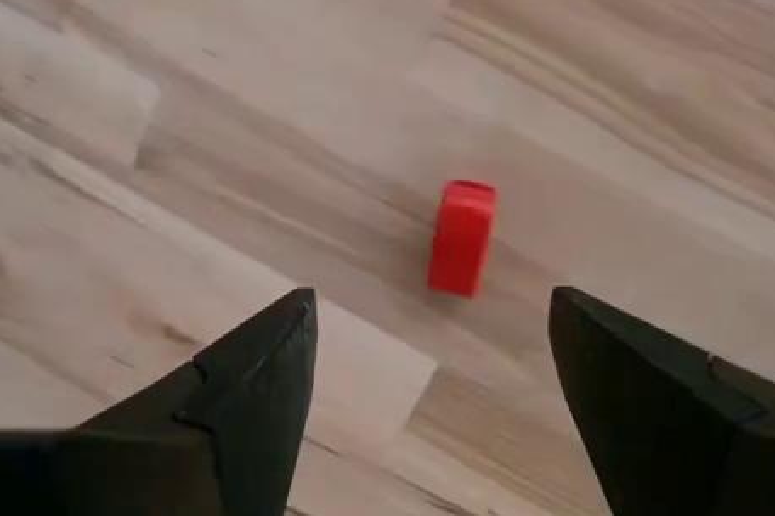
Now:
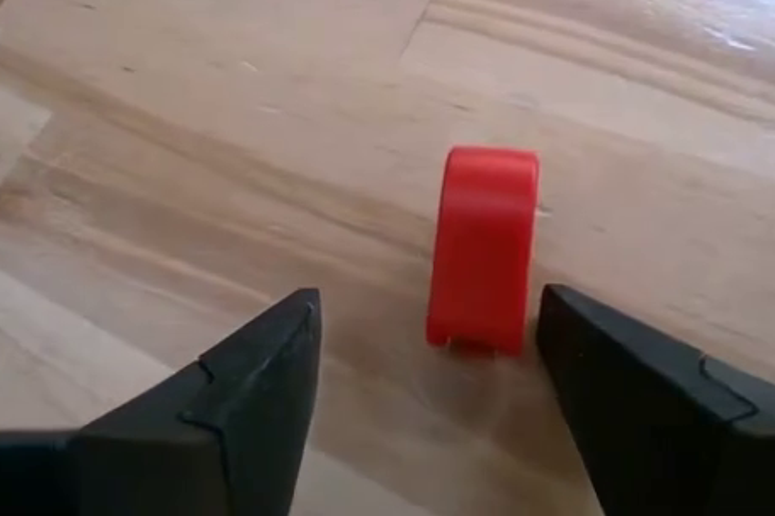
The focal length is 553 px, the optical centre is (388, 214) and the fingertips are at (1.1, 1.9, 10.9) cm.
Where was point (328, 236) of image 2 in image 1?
[369, 206]
